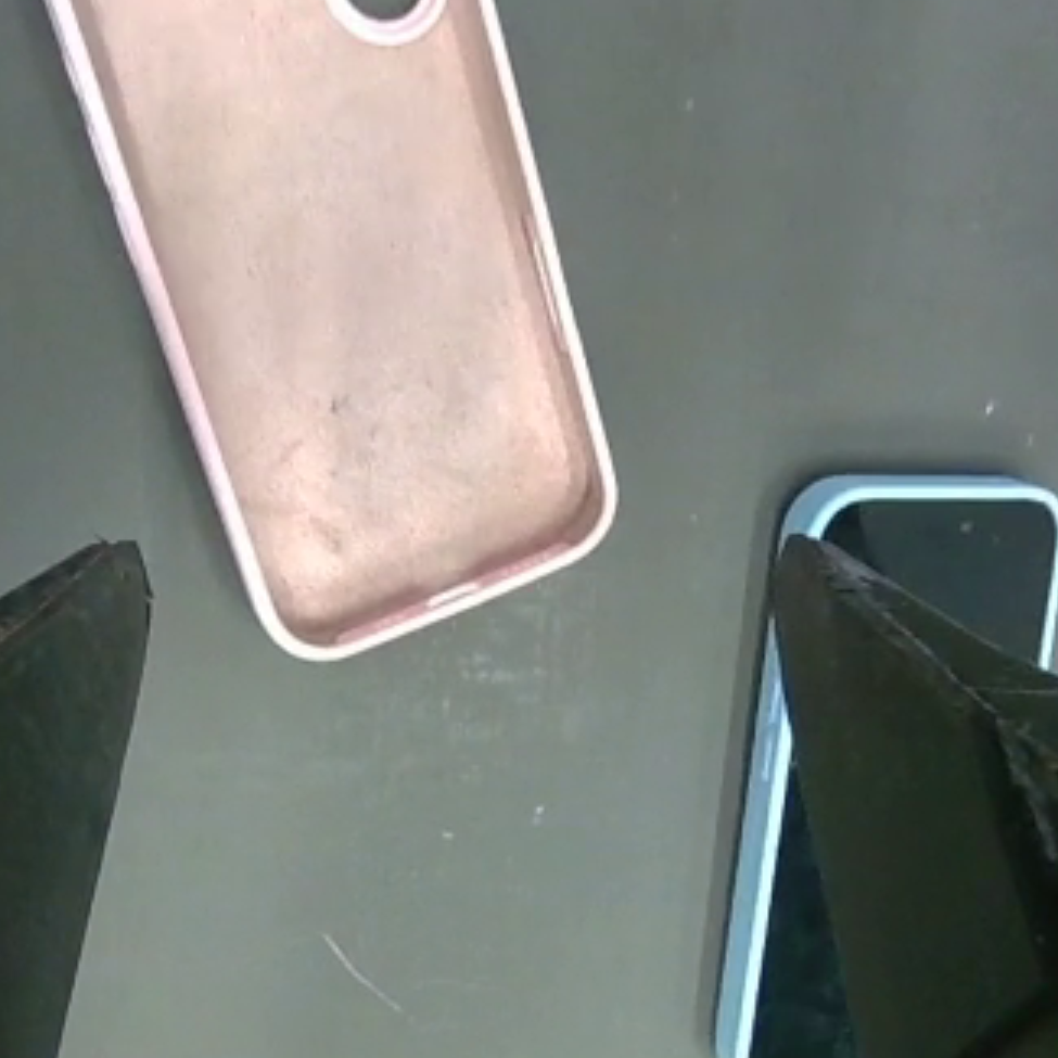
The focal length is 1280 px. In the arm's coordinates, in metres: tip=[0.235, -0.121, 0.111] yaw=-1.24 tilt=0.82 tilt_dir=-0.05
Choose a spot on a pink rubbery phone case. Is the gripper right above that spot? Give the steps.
Pink rubbery phone case: at (317, 164)
Spot straight below the gripper: (268, 453)
Offset right in the picture ≈ 0.010 m
Offset up in the picture ≈ 0.054 m
Picture right, in the arm's axes = (cos(yaw), sin(yaw)) = (cos(-1.24), sin(-1.24)) = (0.325, -0.946)
Picture up, in the arm's axes = (-sin(yaw), cos(yaw)) = (0.946, 0.325)
Move = offset right × picture right + offset up × picture up = 0.010 × (0.325, -0.946) + 0.054 × (0.946, 0.325) = (0.054, 0.008) m
Target = tip + move = (0.235, -0.121) + (0.054, 0.008) = (0.289, -0.113) m
Length of the move = √(0.054² + 0.008²) = 0.055 m
Lined up (within 0.02 m)? 0.055 ≥ 0.02, so no
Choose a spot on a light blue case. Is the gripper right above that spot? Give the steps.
Light blue case: at (825, 499)
Spot straight below the gripper: (268, 453)
Offset right in the picture ≈ 0.121 m
Offset up in the picture ≈ -0.016 m
Picture right, in the arm's axes = (cos(yaw), sin(yaw)) = (cos(-1.24), sin(-1.24)) = (0.325, -0.946)
Picture up, in the arm's axes = (-sin(yaw), cos(yaw)) = (0.946, 0.325)
Move = offset right × picture right + offset up × picture up = 0.121 × (0.325, -0.946) + (-0.016) × (0.946, 0.325) = (0.024, -0.120) m
Target = tip + move = (0.235, -0.121) + (0.024, -0.120) = (0.259, -0.241) m
Length of the move = √(0.024² + (-0.120)²) = 0.122 m
Lined up (within 0.02 m)? 0.122 ≥ 0.02, so no
